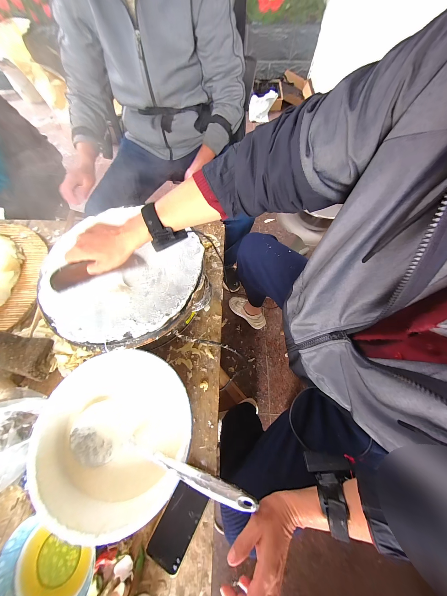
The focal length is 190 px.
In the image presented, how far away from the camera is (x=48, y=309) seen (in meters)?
0.416

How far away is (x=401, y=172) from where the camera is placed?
155 mm

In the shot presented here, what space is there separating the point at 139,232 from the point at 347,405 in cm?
40.4

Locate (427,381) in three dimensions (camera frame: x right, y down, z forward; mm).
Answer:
(155, 64, 148)

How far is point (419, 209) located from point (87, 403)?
2.010 ft

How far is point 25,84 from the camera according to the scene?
1595 mm

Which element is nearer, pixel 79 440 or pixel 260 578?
pixel 260 578

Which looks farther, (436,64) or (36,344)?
(36,344)

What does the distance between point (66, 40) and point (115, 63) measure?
167 millimetres

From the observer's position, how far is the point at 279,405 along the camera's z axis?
2.880 ft

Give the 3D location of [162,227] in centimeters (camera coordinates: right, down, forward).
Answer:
(-9.7, -11.2, 30.9)

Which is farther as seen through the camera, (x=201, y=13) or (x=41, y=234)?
(x=41, y=234)

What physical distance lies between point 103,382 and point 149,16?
2.716 feet

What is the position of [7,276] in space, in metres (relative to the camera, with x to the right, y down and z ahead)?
(-0.630, -0.062, 0.566)

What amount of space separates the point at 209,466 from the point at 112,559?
0.748 ft

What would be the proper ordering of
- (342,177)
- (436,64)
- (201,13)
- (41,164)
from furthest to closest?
(41,164) → (201,13) → (342,177) → (436,64)

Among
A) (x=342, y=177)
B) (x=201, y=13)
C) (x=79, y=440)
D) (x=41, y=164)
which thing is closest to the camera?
(x=342, y=177)

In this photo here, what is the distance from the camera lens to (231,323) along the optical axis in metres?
1.033

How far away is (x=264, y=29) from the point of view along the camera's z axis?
1.639 m

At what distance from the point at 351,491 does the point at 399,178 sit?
394 millimetres

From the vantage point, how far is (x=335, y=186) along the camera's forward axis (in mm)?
226

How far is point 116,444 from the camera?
1.380 feet

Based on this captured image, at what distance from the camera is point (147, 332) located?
0.397 m
